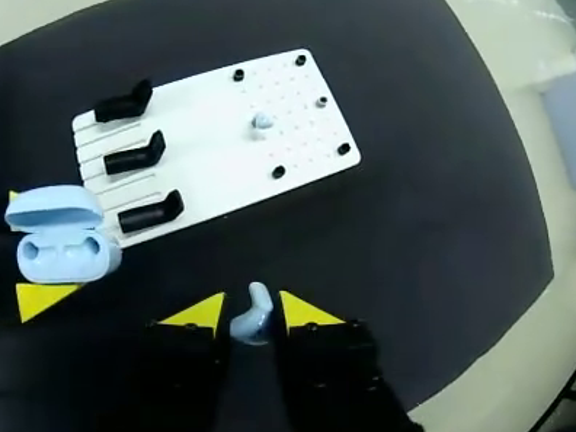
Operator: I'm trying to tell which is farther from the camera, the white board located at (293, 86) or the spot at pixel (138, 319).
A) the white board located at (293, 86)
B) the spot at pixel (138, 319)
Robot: A)
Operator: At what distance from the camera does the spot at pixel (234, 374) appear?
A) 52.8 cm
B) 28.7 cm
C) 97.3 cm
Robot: B)
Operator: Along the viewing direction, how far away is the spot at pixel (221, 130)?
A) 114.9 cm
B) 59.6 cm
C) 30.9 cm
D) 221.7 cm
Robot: C)
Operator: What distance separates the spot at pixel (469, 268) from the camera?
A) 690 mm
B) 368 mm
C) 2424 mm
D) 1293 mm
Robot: B)
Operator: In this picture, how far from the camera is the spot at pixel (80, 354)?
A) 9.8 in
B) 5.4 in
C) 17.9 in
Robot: A)
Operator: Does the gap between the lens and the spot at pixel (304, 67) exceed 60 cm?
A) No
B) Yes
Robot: A)
